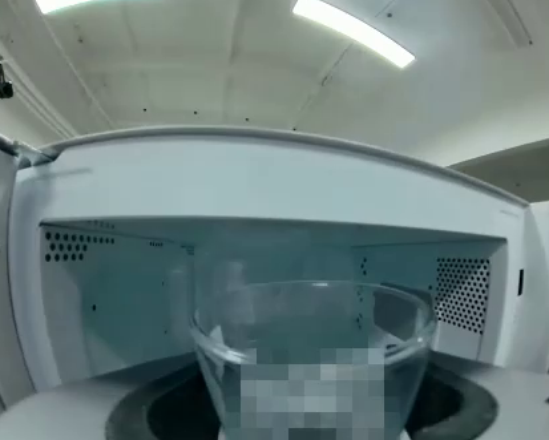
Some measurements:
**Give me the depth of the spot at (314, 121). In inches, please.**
165.9 inches.

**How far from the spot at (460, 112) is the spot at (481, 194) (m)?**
Somewhere around 3.318 metres.

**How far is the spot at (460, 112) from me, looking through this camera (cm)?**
191.3 centimetres from the camera.

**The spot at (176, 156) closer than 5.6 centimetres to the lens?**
no

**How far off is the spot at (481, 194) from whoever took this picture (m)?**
It's about 0.088 metres away.

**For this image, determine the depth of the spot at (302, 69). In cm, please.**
About 294.7 centimetres from the camera.

